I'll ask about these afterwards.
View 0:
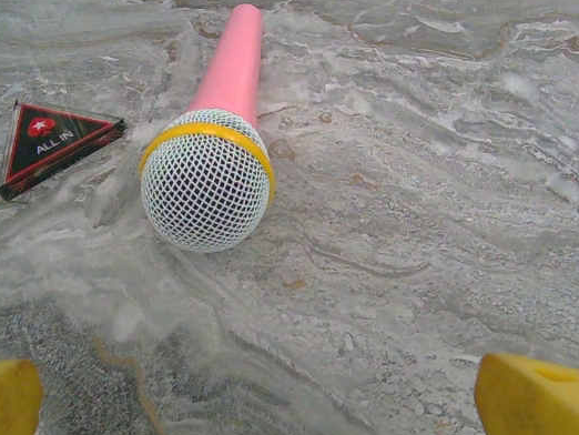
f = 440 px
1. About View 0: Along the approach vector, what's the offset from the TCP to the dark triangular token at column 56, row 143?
5.7 inches.
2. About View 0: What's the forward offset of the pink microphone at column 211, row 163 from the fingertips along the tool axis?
3.0 inches.
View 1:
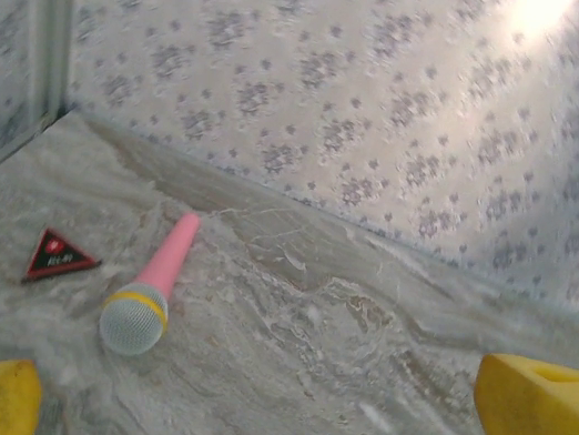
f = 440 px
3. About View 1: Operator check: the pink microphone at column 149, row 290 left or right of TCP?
Left.
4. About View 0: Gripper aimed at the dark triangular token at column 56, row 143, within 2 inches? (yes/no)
No.
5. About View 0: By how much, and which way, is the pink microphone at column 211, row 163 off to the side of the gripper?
0.6 inches left.
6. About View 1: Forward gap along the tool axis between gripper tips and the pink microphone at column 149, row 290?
8.6 inches.
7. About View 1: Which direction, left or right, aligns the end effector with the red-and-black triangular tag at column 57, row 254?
Left.
